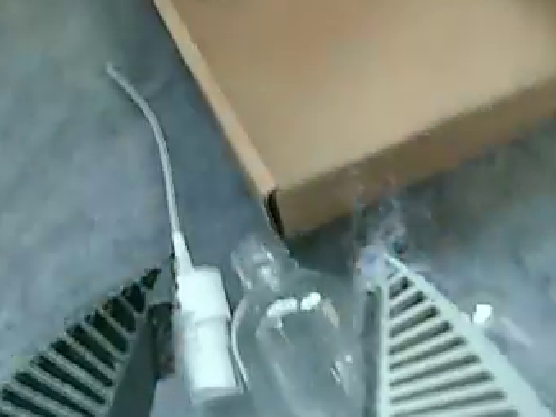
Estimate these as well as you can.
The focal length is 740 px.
Looking at the spot at pixel (417, 342) and the bare bottle at (300, 350), what sits nearer the lens is the spot at pixel (417, 342).
Relative to the camera, the spot at pixel (284, 41) sits at a depth of 30 centimetres.
The spot at pixel (348, 201) lies at roughly 25 centimetres from the camera.
From the lens, the spot at pixel (136, 25) is about 31 centimetres away.
The camera sees the spot at pixel (469, 104) at a depth of 23 centimetres.
